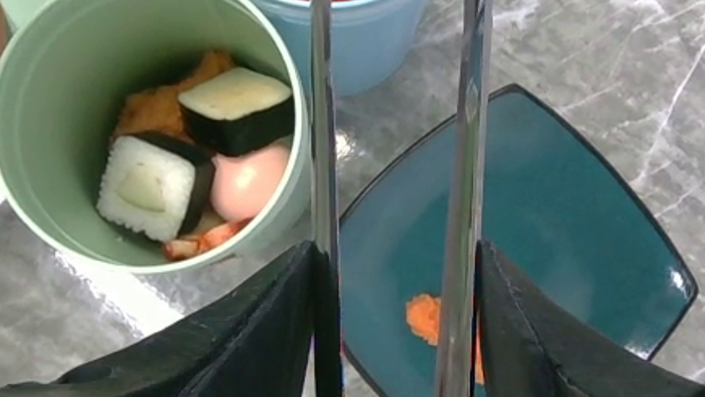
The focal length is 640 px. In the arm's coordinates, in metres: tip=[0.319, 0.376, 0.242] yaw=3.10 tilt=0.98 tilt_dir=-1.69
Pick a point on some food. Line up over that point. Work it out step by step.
Food: pixel (154, 190)
Where the gripper would land: (366, 248)
Error right in the picture ≈ -0.094 m
Error up in the picture ≈ 0.026 m
Picture right, in the arm's axes = (cos(yaw), sin(yaw)) = (cos(3.10), sin(3.10)) = (-0.999, 0.042)
Picture up, in the arm's axes = (-sin(yaw), cos(yaw)) = (-0.042, -0.999)
Move = error right × picture right + error up × picture up = -0.094 × (-0.999, 0.042) + 0.026 × (-0.042, -0.999) = (0.093, -0.030) m
New position = tip + move = (0.319, 0.376) + (0.093, -0.030) = (0.412, 0.346) m
Distance to move = √(0.093² + (-0.030)²) = 0.098 m
Lined up before moving (within 0.02 m)? 0.098 ≥ 0.02, so no
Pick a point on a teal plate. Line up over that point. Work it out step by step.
Teal plate: pixel (564, 216)
Where the gripper would land: (366, 248)
Error right in the picture ≈ 0.115 m
Error up in the picture ≈ 0.019 m
Picture right, in the arm's axes = (cos(yaw), sin(yaw)) = (cos(3.10), sin(3.10)) = (-0.999, 0.042)
Picture up, in the arm's axes = (-sin(yaw), cos(yaw)) = (-0.042, -0.999)
Move = error right × picture right + error up × picture up = 0.115 × (-0.999, 0.042) + 0.019 × (-0.042, -0.999) = (-0.116, -0.014) m
New position = tip + move = (0.319, 0.376) + (-0.116, -0.014) = (0.203, 0.362) m
Distance to move = √((-0.116)² + (-0.014)²) = 0.117 m
Lined up before moving (within 0.02 m)? 0.117 ≥ 0.02, so no
